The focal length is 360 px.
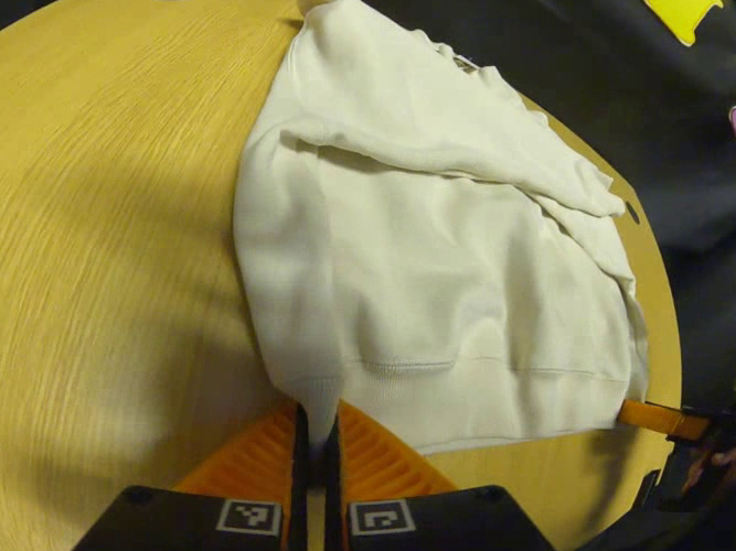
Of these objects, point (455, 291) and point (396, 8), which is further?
point (396, 8)

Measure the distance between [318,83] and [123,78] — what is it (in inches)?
5.52

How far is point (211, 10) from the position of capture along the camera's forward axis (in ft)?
0.766

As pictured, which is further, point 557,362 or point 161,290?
point 557,362

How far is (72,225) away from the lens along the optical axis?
11.7 cm

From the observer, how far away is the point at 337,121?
0.652 ft

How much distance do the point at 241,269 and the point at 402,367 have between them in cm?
8.7

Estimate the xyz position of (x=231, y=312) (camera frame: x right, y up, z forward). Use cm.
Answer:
(-5.7, -1.8, 14.0)

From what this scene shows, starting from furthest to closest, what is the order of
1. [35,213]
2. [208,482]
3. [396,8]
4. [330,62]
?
[396,8], [330,62], [35,213], [208,482]

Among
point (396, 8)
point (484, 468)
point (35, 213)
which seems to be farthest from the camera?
point (396, 8)

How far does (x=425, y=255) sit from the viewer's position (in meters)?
0.189

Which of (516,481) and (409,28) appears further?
(409,28)

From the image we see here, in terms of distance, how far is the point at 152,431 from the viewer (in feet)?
0.348

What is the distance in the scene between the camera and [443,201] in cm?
21.8

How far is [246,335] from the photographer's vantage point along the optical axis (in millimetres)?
139

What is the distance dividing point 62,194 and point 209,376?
123 millimetres

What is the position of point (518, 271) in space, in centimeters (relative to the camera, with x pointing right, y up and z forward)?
(10.1, 0.2, 22.1)

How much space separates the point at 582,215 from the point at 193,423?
0.392 meters

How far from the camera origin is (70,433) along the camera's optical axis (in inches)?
3.45

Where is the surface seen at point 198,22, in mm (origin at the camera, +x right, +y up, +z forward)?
(-147, 266, 215)

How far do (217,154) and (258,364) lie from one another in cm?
12.4

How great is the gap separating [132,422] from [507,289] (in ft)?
0.718

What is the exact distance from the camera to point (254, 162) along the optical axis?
158 millimetres
